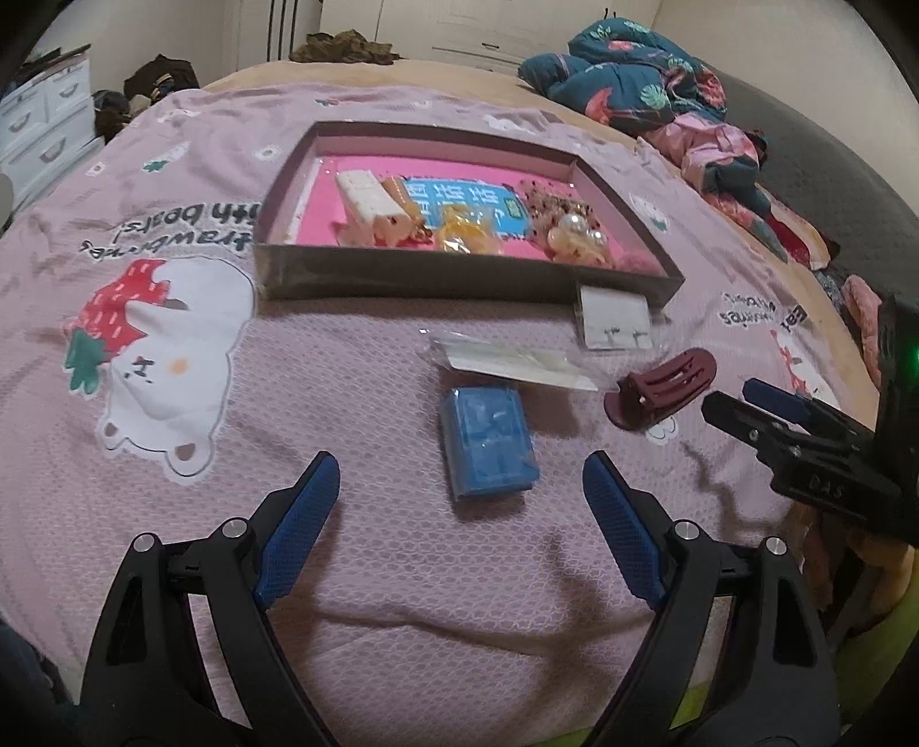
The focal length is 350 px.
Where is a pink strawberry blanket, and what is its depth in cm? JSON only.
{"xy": [161, 397], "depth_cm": 12.2}
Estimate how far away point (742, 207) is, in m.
0.616
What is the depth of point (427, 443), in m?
0.148
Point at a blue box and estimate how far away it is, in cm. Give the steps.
Position in the image: (483, 424)
Endpoints: (480, 387), (496, 493)
Span in pixels = sqrt((496 - 480)^2 + (493 - 387)^2) = 107 px
True span: about 4.2 cm
Distance = focal length * true span / span in pixels = 350 * 4.2 / 107 = 13.7 cm
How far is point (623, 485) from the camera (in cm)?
9.0
